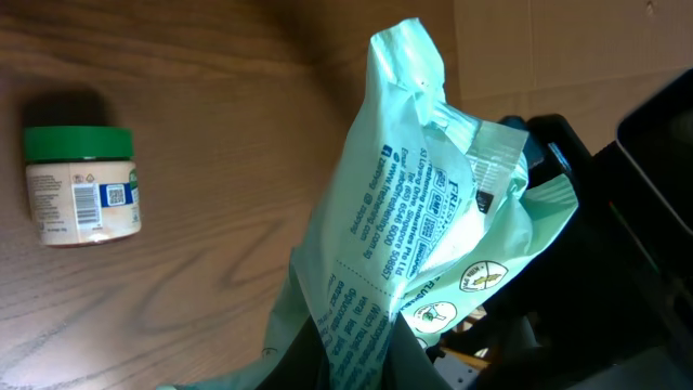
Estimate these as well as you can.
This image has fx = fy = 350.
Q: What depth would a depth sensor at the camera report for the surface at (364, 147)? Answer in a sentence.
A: The distance from the camera to the surface at (364, 147) is 7.9 cm.
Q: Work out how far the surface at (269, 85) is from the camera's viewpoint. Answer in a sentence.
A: The z-distance from the camera to the surface at (269, 85) is 43.7 cm.
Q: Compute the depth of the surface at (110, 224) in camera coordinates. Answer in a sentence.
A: The surface at (110, 224) lies at roughly 25.4 cm from the camera.
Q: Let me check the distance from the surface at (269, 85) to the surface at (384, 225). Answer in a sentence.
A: Going straight from the surface at (269, 85) to the surface at (384, 225) covers 40.6 cm.
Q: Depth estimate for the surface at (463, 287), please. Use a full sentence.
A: The distance between the camera and the surface at (463, 287) comes out to 9.9 cm.
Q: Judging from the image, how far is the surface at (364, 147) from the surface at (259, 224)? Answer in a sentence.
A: A straight line from the surface at (364, 147) to the surface at (259, 224) would be 37.7 cm long.
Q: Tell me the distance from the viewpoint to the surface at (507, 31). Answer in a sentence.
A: The photo places the surface at (507, 31) at a depth of 77.5 cm.
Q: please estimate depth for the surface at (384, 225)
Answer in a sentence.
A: The surface at (384, 225) has a depth from the camera of 7.3 cm.
